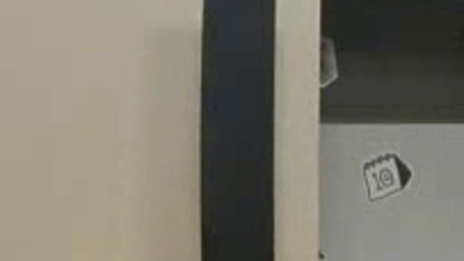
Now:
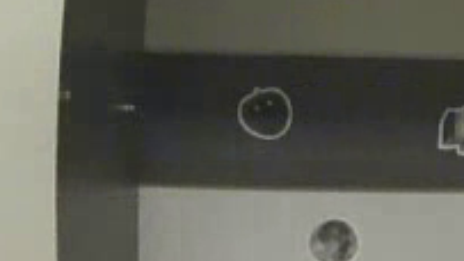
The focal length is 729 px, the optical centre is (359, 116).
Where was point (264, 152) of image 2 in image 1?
hidden
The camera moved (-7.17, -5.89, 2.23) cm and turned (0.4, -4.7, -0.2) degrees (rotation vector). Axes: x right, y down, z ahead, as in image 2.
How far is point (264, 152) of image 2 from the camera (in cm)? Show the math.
In image 1: hidden, so can't triangulate
Estimated depth ~ 57.8 cm
